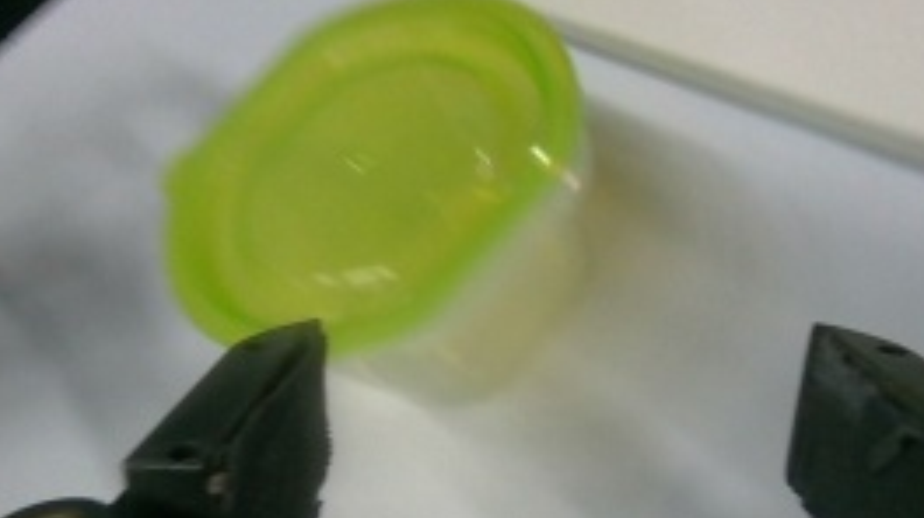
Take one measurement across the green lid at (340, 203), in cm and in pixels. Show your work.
Physical size ≈ 10.1 cm
Endpoints: (207, 333), (533, 16)
Size in the image = √((533 - 207)² + (333 - 16)²) = 455 px
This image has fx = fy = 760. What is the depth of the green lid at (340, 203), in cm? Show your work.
Distance = focal length · physical size / size in the image = 760 · 10.1 / 455 = 16.9 cm
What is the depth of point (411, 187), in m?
0.172
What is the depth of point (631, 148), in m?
0.222
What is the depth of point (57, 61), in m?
0.405
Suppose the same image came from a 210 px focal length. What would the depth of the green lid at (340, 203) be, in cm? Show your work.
Distance = focal length · physical size / size in the image = 210 · 10.1 / 455 = 4.7 cm
